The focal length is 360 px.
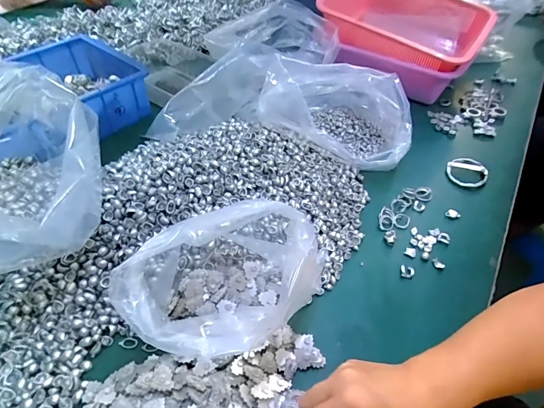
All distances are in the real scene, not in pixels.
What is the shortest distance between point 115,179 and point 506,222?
50.9 centimetres

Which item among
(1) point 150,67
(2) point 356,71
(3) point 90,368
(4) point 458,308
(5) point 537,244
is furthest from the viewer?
(5) point 537,244

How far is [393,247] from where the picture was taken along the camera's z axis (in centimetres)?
45.6

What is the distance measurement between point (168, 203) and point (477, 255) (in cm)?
38.9

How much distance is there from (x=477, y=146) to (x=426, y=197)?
15.7 centimetres

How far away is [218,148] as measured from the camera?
1.637 feet

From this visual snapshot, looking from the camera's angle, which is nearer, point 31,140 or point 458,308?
point 458,308

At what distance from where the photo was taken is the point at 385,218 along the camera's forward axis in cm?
48.0

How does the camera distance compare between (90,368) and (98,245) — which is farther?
(98,245)

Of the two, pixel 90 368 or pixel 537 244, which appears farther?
pixel 537 244

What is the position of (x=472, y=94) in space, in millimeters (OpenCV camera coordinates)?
(373, -205, 659)

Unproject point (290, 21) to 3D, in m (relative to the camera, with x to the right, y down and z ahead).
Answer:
(0.036, -0.344, 0.687)

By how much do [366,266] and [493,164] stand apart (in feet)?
0.921

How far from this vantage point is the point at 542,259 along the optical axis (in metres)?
1.088

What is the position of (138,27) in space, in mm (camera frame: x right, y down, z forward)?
(-292, -389, 816)

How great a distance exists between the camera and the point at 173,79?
0.756 metres

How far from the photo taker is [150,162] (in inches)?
19.07

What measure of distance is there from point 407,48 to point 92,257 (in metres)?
0.552

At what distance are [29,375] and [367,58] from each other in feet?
2.151

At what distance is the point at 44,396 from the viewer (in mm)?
341

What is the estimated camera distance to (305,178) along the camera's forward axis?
0.496m

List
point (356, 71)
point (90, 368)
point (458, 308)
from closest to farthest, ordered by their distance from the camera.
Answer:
point (90, 368), point (458, 308), point (356, 71)

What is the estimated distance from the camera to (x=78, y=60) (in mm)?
709
